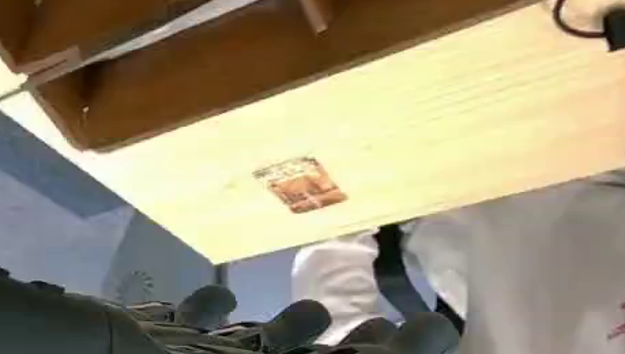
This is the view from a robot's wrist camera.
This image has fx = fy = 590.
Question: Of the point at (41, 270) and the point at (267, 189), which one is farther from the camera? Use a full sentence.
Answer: Between the point at (267, 189) and the point at (41, 270), the more distant from the lens is the point at (41, 270).

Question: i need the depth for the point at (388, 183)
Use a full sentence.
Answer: The range from the camera to the point at (388, 183) is 20.8 in.

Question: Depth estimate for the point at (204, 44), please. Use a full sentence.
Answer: Relative to the camera, the point at (204, 44) sits at a depth of 8.3 in.

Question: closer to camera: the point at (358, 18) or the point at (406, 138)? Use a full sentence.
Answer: For the point at (358, 18) versus the point at (406, 138), closer to the camera is the point at (358, 18).

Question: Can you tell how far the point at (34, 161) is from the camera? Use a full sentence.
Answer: The depth of the point at (34, 161) is 69.6 in.

